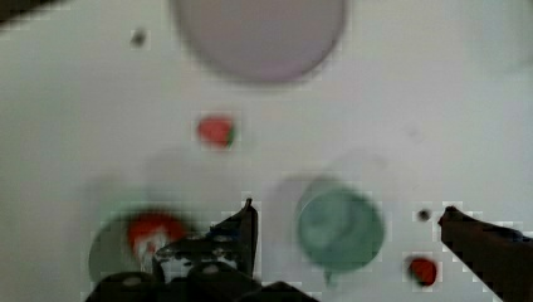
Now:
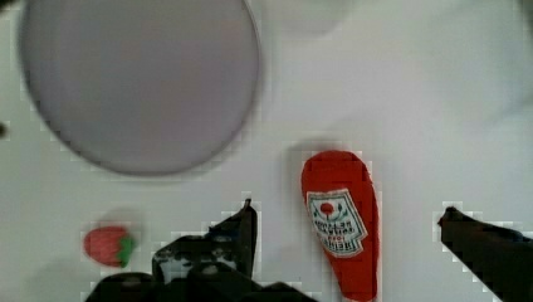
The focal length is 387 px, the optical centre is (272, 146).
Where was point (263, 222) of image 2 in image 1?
hidden
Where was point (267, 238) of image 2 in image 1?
hidden
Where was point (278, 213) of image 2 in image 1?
hidden
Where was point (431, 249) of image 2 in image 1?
out of view
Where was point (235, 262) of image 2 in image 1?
on the gripper
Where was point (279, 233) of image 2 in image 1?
hidden
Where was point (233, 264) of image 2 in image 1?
on the gripper
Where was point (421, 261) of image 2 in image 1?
out of view
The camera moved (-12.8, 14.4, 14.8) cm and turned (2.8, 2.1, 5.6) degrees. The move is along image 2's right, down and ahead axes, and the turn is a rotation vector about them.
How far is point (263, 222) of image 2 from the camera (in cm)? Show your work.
Match in image 1: hidden, so can't triangulate
Depth by eye ≈ 40.2 cm
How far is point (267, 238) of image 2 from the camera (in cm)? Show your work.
Match in image 1: hidden, so can't triangulate
Depth by eye ≈ 40.0 cm
